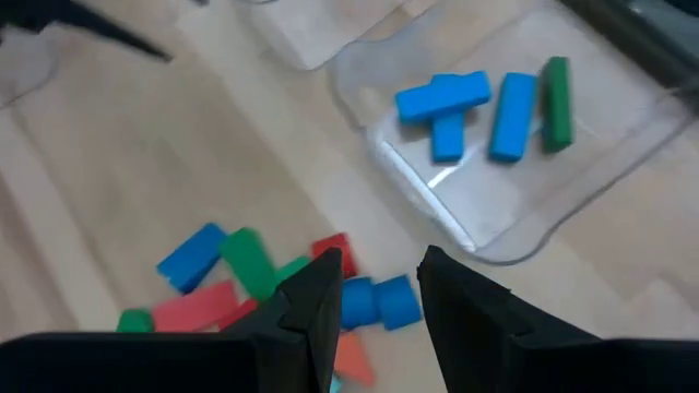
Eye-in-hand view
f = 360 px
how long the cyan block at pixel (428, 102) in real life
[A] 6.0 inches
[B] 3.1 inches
B
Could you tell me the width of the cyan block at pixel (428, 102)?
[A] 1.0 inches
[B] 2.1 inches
A
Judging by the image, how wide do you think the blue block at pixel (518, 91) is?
1.1 inches
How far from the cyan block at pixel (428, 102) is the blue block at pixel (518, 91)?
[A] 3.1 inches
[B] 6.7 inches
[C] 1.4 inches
A
